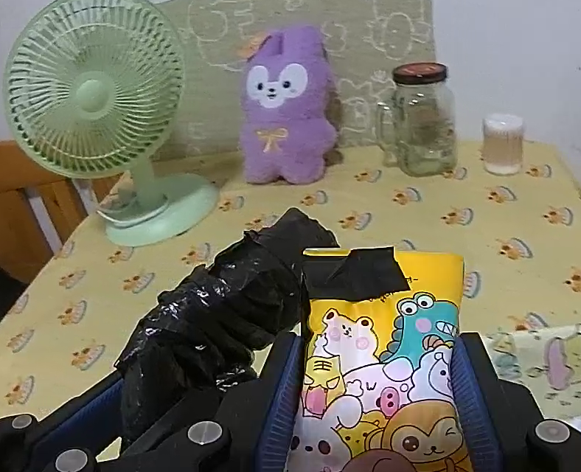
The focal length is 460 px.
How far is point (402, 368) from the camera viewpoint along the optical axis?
107mm

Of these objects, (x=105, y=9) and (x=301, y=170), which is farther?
(x=301, y=170)

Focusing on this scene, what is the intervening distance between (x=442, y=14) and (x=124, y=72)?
431 mm

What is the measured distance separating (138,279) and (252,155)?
9.24 inches

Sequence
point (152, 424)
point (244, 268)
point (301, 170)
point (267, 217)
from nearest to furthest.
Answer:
point (152, 424) → point (244, 268) → point (267, 217) → point (301, 170)

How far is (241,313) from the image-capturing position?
14.2cm

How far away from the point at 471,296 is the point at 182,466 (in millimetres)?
351

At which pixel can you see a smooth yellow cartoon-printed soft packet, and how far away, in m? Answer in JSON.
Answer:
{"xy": [381, 373], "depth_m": 0.108}

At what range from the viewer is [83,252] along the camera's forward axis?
0.588 metres

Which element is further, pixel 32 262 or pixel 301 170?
pixel 32 262

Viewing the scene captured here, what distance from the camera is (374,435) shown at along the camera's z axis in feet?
0.323

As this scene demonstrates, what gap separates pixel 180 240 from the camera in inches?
22.02

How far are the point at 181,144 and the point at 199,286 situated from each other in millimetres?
664

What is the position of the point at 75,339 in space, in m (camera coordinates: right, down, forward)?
(-0.232, 0.107, 0.437)

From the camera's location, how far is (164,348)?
12.9 centimetres

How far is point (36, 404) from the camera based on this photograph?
36.7cm

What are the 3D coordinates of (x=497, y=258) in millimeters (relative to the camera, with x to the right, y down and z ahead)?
(198, 22, 406)

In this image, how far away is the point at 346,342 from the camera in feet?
0.379
